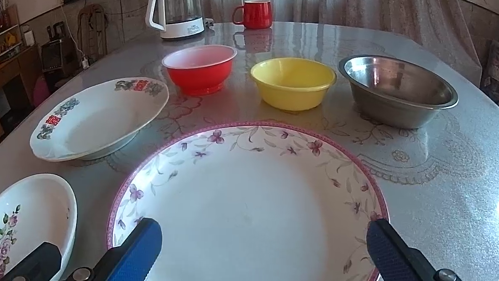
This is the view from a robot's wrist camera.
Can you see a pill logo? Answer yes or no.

no

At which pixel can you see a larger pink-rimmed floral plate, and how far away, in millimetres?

(248, 229), 187 millimeters

